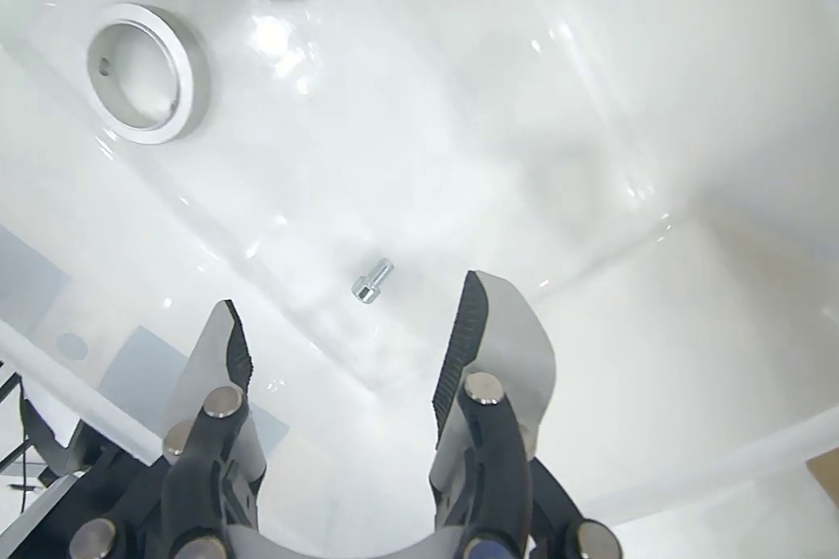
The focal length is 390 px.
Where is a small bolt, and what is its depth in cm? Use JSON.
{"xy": [372, 280], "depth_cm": 18.4}
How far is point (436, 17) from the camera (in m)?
0.137
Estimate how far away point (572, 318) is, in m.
0.177
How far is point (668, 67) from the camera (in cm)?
12.8
